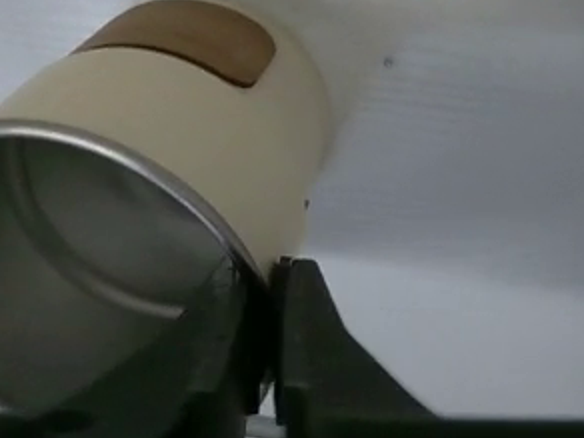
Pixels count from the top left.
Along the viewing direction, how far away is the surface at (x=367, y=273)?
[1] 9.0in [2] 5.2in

[1]

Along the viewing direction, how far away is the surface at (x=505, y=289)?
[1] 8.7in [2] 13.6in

[1]

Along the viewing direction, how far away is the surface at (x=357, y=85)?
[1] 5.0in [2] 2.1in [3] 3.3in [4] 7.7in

[4]

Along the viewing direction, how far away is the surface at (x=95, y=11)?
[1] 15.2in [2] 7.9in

[2]

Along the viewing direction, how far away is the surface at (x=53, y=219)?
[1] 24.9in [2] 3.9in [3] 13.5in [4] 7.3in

[4]

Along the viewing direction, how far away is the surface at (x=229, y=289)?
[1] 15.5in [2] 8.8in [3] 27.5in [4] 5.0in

[4]

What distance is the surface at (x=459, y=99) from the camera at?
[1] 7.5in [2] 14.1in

[1]

